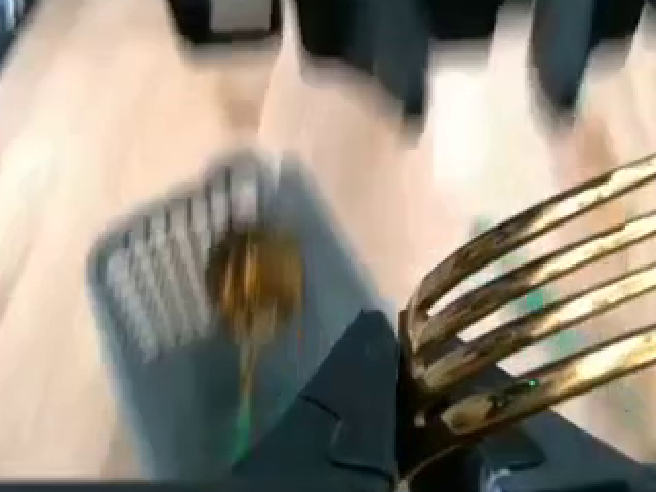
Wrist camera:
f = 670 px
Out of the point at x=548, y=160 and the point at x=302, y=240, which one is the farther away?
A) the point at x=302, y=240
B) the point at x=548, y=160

B

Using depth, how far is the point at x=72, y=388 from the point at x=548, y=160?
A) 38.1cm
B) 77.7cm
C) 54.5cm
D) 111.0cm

A

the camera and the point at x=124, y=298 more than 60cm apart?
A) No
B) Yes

A

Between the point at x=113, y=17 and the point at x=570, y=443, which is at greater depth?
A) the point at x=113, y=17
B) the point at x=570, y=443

A

